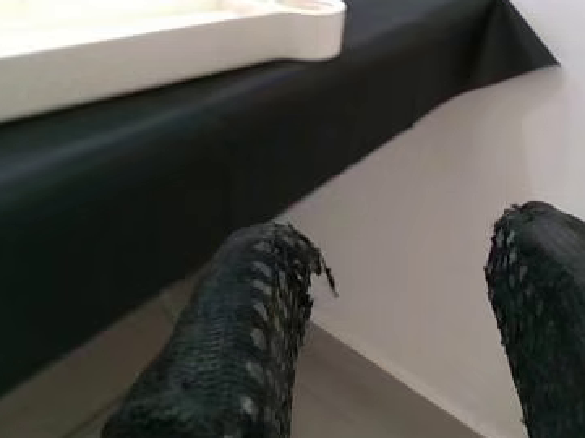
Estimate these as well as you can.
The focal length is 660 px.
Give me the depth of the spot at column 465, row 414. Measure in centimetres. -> Roughly 87.5 cm.
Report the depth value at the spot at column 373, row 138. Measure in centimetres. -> Roughly 55.3 cm.
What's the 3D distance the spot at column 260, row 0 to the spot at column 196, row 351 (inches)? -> Roughly 16.7 in.
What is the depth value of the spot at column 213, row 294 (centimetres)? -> Roughly 7.6 cm.
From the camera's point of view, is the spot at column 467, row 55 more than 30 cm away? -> Yes.
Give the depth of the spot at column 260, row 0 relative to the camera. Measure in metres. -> Roughly 0.459 m.
